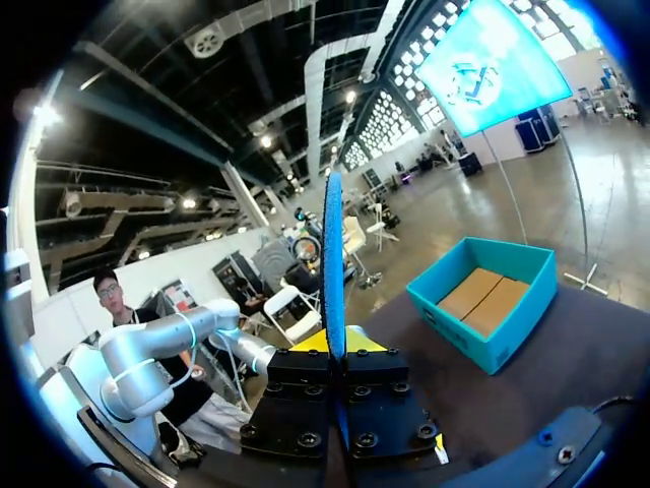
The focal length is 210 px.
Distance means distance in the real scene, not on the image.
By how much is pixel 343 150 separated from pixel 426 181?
120.91 inches

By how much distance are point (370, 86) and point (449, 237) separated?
20.146 ft

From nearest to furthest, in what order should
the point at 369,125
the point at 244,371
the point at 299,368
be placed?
1. the point at 299,368
2. the point at 244,371
3. the point at 369,125

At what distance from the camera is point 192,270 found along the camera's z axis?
12.818 feet

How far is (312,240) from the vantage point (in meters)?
3.265

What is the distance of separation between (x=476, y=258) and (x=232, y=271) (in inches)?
199.03

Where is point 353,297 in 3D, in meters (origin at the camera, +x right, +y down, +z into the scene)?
(0.212, 0.683, 3.047)

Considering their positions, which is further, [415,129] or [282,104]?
[415,129]

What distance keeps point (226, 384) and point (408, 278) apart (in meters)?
2.630

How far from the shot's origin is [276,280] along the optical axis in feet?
10.243

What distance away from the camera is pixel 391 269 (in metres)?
3.081

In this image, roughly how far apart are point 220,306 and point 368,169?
6.965 metres

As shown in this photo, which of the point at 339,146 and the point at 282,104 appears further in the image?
the point at 339,146

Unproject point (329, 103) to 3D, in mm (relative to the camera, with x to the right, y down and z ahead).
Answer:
(-320, -4814, 5830)

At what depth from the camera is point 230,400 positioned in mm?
1806

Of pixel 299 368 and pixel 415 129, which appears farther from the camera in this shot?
pixel 415 129

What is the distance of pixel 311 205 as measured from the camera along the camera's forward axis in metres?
6.943

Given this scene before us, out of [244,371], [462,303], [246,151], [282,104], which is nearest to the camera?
[462,303]

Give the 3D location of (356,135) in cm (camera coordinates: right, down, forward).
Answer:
(64.6, -417.9, 702.9)

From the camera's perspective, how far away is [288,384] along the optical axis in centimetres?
7.2

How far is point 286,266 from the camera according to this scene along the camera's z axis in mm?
3123

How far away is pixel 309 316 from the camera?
2.154 meters

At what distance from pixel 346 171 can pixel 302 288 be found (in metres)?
5.373
